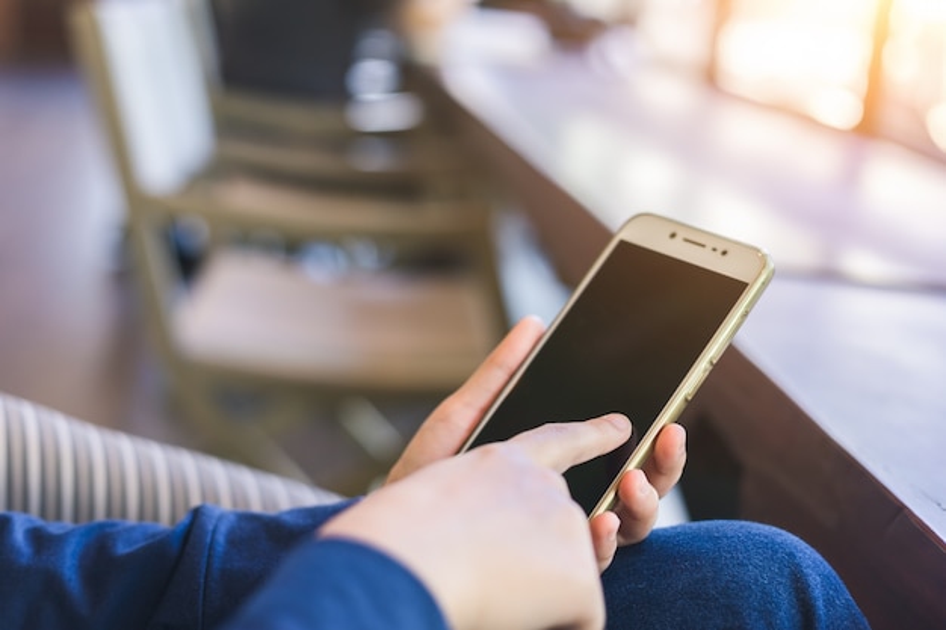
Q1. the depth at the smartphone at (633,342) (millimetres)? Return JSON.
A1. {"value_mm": 619}

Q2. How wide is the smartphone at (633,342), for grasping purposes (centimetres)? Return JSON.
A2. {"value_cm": 6.0}

